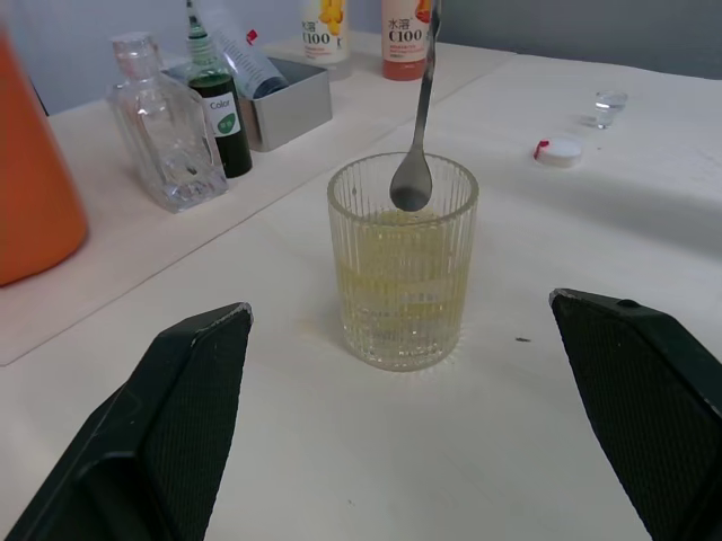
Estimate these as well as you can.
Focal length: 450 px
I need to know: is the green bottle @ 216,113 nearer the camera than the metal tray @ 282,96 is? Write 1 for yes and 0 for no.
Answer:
1
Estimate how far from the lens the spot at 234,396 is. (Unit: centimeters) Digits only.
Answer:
9
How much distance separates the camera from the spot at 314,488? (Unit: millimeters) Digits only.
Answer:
192
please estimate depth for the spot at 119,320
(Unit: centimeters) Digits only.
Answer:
28
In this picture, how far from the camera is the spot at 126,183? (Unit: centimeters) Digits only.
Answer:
42
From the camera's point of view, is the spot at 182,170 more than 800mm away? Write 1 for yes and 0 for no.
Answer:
0
